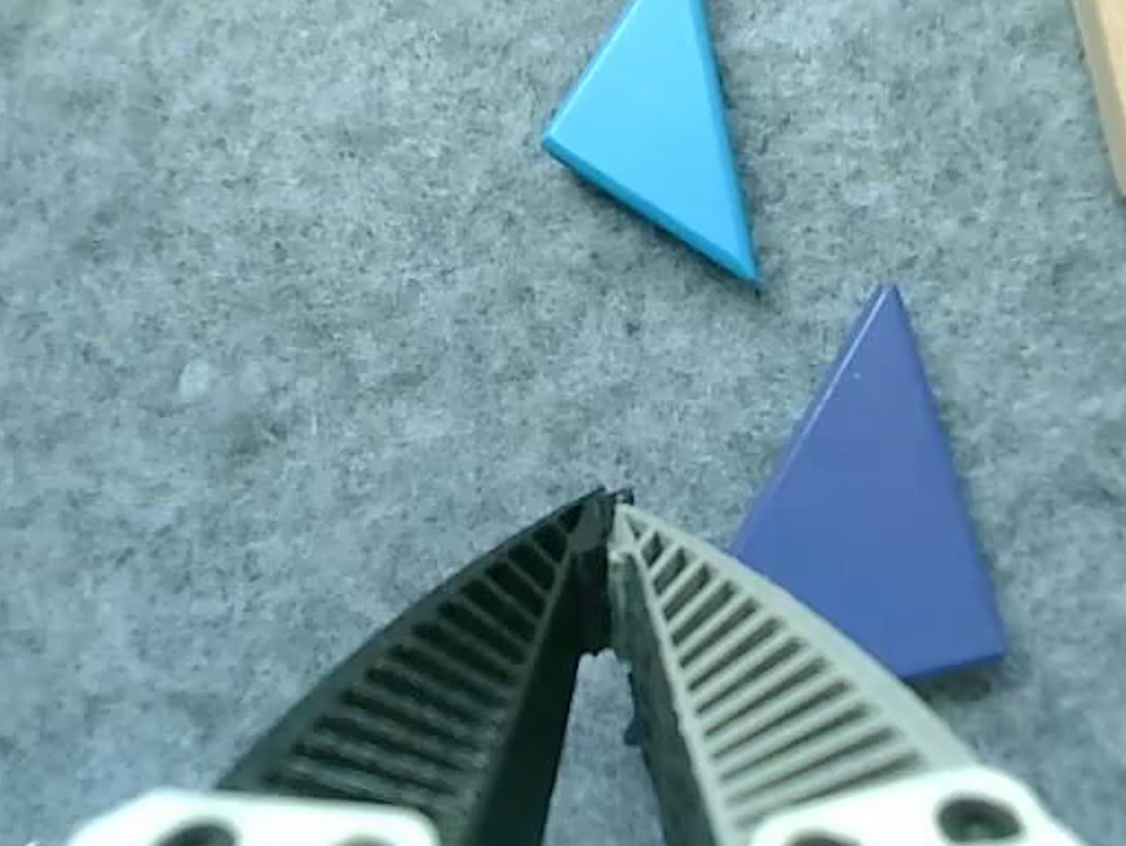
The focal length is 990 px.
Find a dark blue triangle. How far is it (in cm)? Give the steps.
Location: (866, 498)
Endpoints: (736, 536), (955, 468)
Apparent size = √((955 − 736)² + (536 − 468)²) = 229 px
Physical size ≈ 2.7 cm
Depth = focal length × physical size ÷ apparent size = 990 × 2.7 ÷ 229 = 11.7 cm
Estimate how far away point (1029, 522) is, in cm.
12.5
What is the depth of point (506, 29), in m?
0.143
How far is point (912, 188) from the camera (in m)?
0.130
